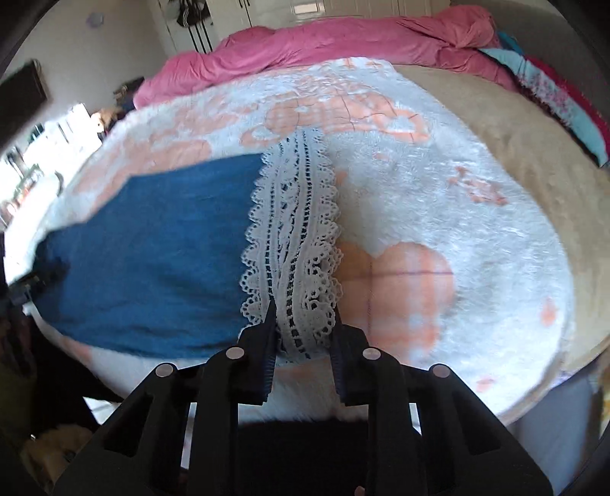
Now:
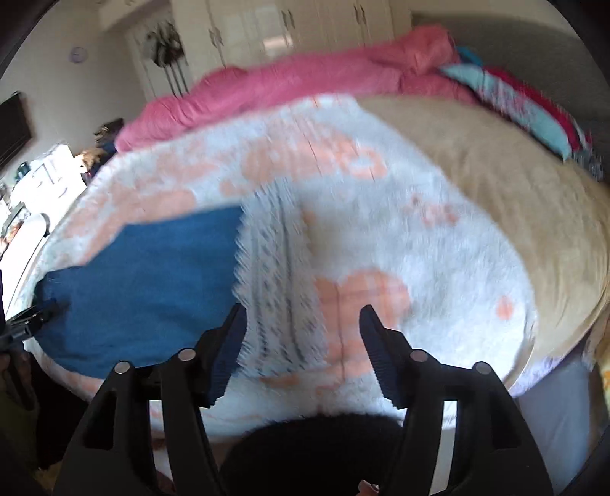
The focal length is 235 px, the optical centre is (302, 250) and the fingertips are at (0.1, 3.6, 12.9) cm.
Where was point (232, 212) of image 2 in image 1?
[250, 163]
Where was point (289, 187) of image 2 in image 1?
[318, 137]
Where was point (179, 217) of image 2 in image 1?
[191, 167]
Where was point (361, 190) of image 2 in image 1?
[401, 154]
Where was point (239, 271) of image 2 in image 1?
[251, 230]
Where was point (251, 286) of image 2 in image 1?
[261, 248]
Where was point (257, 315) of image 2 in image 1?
[266, 284]
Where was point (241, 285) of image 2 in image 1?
[251, 246]
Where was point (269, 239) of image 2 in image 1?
[292, 193]
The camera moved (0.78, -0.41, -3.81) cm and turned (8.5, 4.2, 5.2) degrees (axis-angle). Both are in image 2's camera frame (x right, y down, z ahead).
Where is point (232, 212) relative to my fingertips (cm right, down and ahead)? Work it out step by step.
Same point in image 1: (250, 163)
Lens distortion: small
Corrected for the turn = (250, 163) rotated by (-8.5, -4.2, -5.2) degrees = (228, 205)
Parallax in y = 205 − 212 = -7 px, too small to triangulate
Estimated depth ≈ 26.9 cm
Right of the camera ≈ -8.4 cm
Down from the camera ≈ -4.6 cm
From the fingertips = (right, down, depth) − fingertips = (-8.4, -4.6, 26.9) − (0.1, 3.6, 12.9) = (-8.5, -8.2, 14.0) cm
Between the fingers? no
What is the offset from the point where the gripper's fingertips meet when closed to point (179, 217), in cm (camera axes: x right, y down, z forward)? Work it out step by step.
Same point in image 1: (191, 167)
Lens distortion: noticeable, but triangulation still works here
Corrected for the turn = (191, 167) rotated by (-8.5, -4.2, -5.2) degrees = (168, 213)
Parallax in x = 168 − 179 = -11 px
Pixels from centre = 168 − 302 = -134 px
Depth = (focal length × move right − pixels from centre × move ahead) ÷ parallax = (235 × 0.78 − (-134) × (-3.81)) ÷ (-11) = (183.3 − 510.54) ÷ (-11) = -327.24 ÷ (-11) = 29.7 cm
Right of the camera ≈ -17.4 cm
Down from the camera ≈ -4.8 cm
From the fingertips = (right, down, depth) − fingertips = (-17.4, -4.8, 29.7) − (0.1, 3.6, 12.9) = (-17.5, -8.4, 16.8) cm
Between the fingers? no
